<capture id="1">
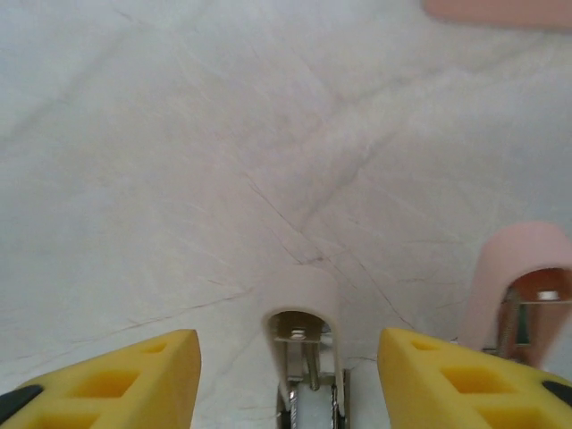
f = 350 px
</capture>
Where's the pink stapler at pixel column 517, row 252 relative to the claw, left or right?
Right
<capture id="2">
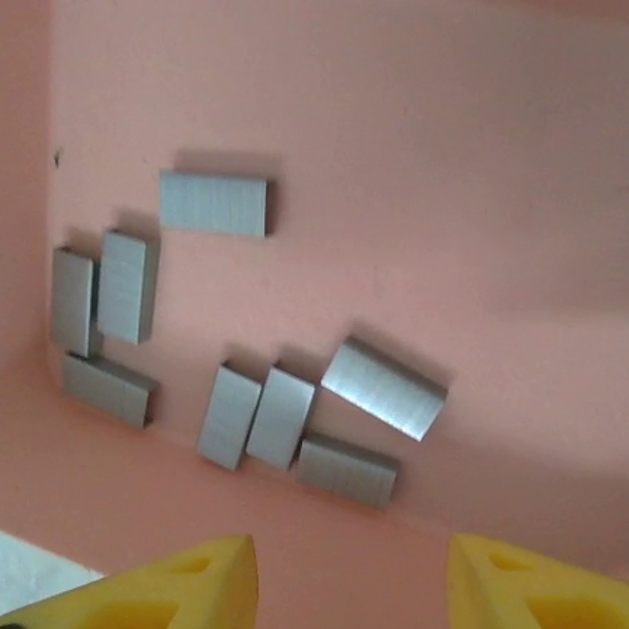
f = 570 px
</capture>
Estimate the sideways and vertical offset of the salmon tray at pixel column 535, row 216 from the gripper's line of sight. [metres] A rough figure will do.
Right 0.04 meters and up 0.05 meters
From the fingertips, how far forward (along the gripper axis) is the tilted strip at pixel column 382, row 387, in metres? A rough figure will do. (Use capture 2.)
0.05 meters
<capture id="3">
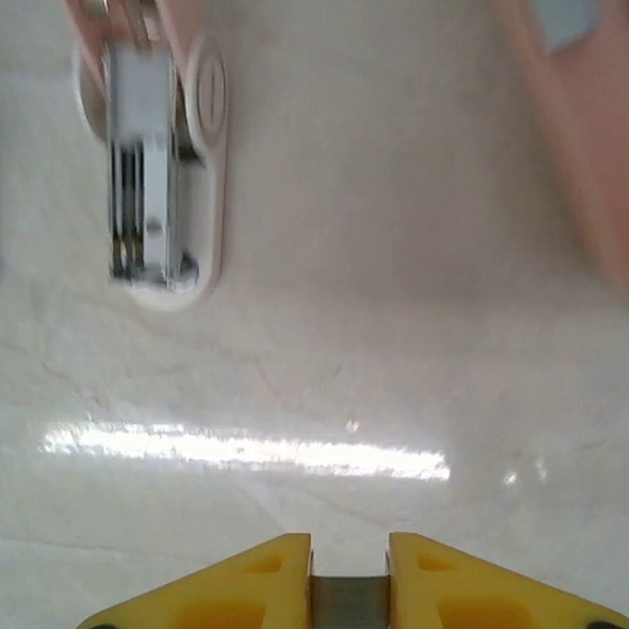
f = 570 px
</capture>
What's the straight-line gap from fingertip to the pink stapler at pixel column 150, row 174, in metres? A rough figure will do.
0.10 meters
